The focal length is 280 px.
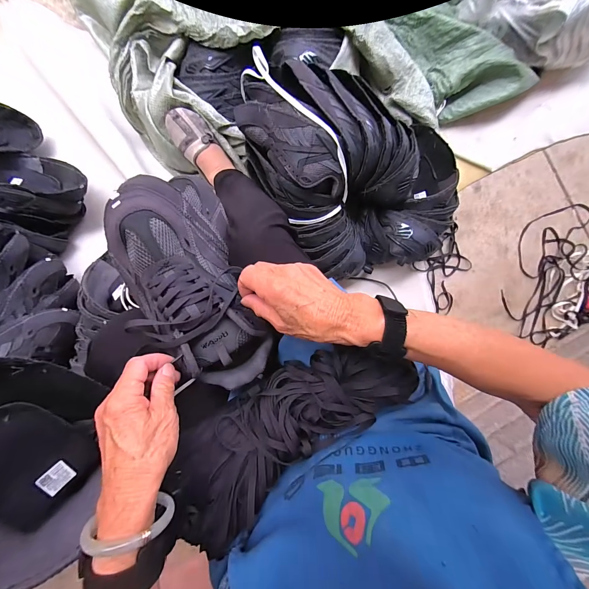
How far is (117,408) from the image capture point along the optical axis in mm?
236

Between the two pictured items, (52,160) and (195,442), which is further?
(52,160)

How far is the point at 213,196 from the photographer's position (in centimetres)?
44.7

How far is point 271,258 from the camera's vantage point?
0.368m

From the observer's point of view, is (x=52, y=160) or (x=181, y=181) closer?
(x=181, y=181)

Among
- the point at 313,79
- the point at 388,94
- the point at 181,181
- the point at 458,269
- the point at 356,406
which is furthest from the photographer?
the point at 458,269

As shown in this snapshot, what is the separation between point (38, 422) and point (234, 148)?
1.948ft

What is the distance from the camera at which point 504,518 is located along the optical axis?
0.653 ft

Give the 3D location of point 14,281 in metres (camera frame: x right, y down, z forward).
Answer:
(-0.551, -0.027, 0.552)

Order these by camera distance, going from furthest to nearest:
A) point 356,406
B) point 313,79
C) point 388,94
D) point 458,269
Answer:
point 458,269 > point 388,94 > point 313,79 > point 356,406

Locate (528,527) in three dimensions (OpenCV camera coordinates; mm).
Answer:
(160, 159, 191)

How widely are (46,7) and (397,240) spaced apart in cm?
108.7

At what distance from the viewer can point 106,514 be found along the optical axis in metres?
0.220

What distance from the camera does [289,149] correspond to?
1.703ft

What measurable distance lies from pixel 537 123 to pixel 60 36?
1352 millimetres

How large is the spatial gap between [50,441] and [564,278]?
4.053 ft

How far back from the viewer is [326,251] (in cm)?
62.9

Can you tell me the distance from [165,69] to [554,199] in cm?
112.7

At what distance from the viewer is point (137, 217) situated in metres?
0.291

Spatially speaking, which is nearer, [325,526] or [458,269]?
[325,526]

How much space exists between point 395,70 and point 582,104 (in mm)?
670

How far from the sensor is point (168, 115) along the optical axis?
1.889 feet

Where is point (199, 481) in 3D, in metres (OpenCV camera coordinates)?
(-0.107, 0.211, 0.318)
